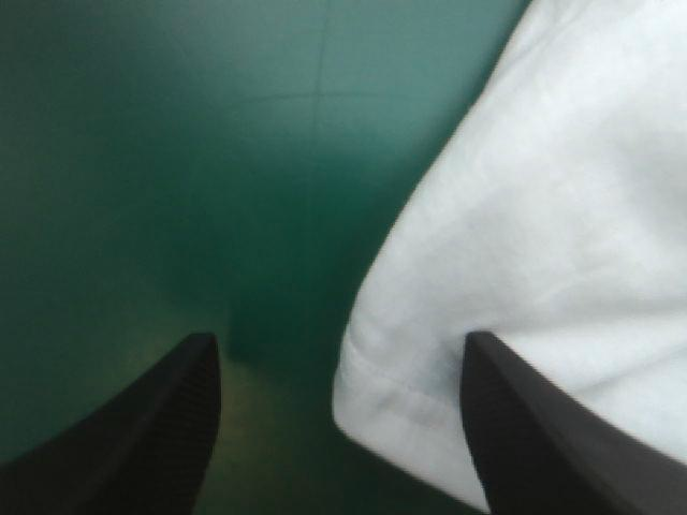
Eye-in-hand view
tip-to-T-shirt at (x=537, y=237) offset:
right: 41 millimetres, up: 31 millimetres and forward: 4 millimetres
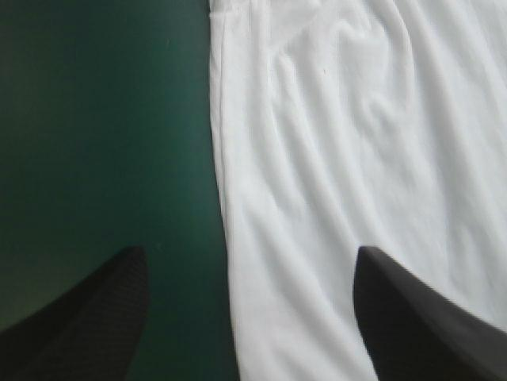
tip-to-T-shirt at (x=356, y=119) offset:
right: 73 millimetres, up: 10 millimetres and forward: 161 millimetres
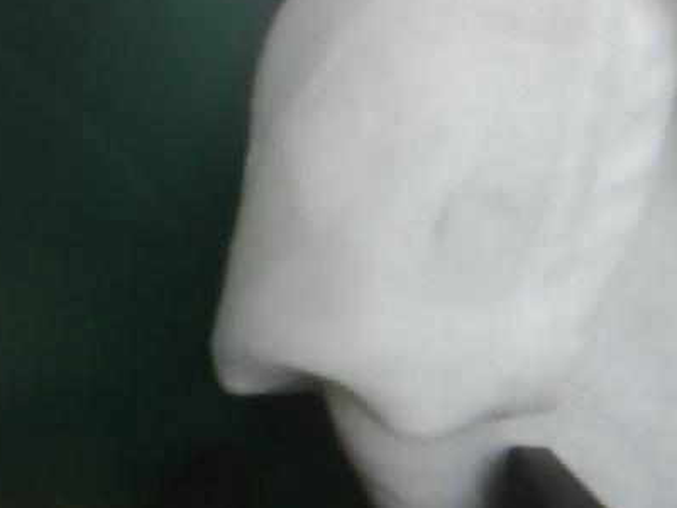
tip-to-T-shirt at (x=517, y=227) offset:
right: 17 millimetres, up: 41 millimetres and forward: 1 millimetre
